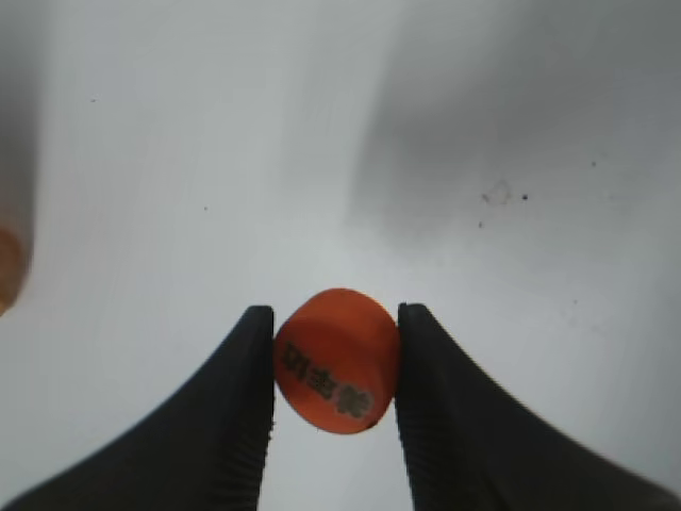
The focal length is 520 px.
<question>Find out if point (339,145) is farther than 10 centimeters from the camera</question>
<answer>yes</answer>
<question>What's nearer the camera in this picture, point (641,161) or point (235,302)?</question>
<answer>point (641,161)</answer>
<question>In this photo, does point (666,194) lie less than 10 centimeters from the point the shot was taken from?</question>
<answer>no</answer>
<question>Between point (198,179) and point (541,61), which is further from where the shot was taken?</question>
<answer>point (198,179)</answer>
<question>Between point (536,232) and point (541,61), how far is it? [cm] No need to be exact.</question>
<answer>about 4 centimeters</answer>
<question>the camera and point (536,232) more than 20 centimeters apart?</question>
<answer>no</answer>
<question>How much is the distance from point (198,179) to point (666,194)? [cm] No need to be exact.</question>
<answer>about 13 centimeters</answer>
